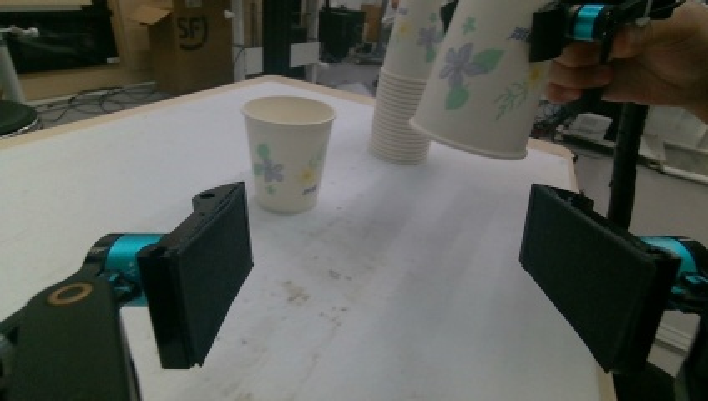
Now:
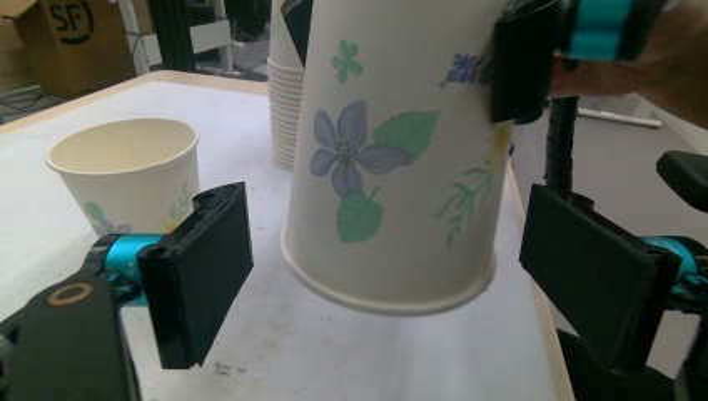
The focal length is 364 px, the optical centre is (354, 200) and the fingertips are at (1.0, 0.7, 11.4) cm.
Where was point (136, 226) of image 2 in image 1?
[285, 168]
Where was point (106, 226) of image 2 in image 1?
[267, 164]
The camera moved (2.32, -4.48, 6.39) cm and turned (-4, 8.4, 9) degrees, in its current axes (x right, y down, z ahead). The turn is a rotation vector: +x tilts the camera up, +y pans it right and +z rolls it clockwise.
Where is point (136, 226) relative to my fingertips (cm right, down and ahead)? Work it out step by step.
In image 1: (285, 168)
Lens distortion: small
Corrected for the turn = (285, 168) rotated by (4, -8.4, -9) degrees = (221, 157)
Disparity in x = 221 - 136 = 85 px
Pixels from centre = 221 - 354 = -133 px
Depth = (focal length * move right - pixels from centre * move ahead) / disparity = (364 * 2.32 - (-133) * 6.39) / 85 = (844.48 - (-849.87)) / 85 = 1694.35 / 85 = 19.9 cm
Right of the camera = (x - centre x) * depth / focal length = (136 - 354) * 19.9 / 364 = -11.9 cm
Down from the camera = (y - centre y) * depth / focal length = (226 - 200) * 19.9 / 364 = 1.4 cm
Offset = (right, down, depth) - fingertips = (-11.9, 1.4, 19.9) - (1.0, 0.7, 11.4) = (-12.9, 0.7, 8.5) cm
If I closed now, would that point be between the fingertips? no
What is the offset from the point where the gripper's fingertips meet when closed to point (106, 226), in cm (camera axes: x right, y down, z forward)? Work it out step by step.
In image 1: (267, 164)
Lens distortion: small
Corrected for the turn = (267, 164) rotated by (4, -8.4, -9) degrees = (200, 155)
Disparity in x = 200 - 106 = 94 px
Pixels from centre = 200 - 354 = -154 px
Depth = (focal length * move right - pixels from centre * move ahead) / disparity = (364 * 2.32 - (-154) * 6.39) / 94 = (844.48 - (-984.06)) / 94 = 1828.54 / 94 = 19.5 cm
Right of the camera ~ -13.5 cm
Down from the camera ~ 1.4 cm
Offset = (right, down, depth) - fingertips = (-13.5, 1.4, 19.5) - (1.0, 0.7, 11.4) = (-14.5, 0.7, 8.1) cm
If I closed now, would that point be between the fingertips? no
